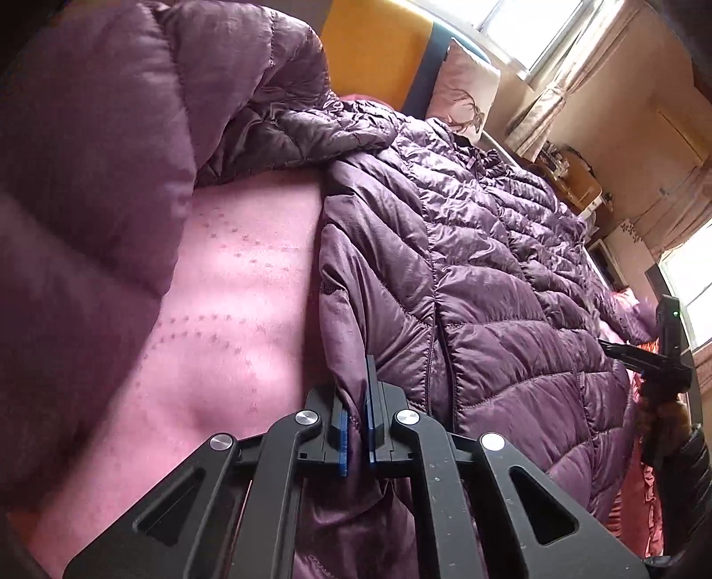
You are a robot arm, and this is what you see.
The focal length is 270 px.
**Question:** Compute the depth of the spot at [428, 286] in camera coordinates.
**Answer:** 14.5 cm

**Question:** Check whether the distance from the camera to the pink bedspread near [240, 312] exceeds 5 cm. Return a boolean.
**Answer:** true

**Question:** From the camera's point of view, is the spot at [260, 446] or the deer-print pillow near [467, 98] farther away?
**Answer:** the deer-print pillow near [467, 98]

**Question:** The spot at [312, 253] further away than the spot at [161, 355]? Return a boolean.
**Answer:** true

**Question:** I want to know how far the deer-print pillow near [467, 98] is from the pink bedspread near [240, 312].
**Answer:** 112.1 cm

**Question:** distance from camera to the spot at [280, 529]?
**Answer:** 3.7 cm

**Question:** How far away from the viewer does the spot at [524, 155] sit?
**Answer:** 135.5 cm

**Question:** How far from the spot at [312, 253] is the spot at [161, 355]?
**Answer:** 9.4 cm

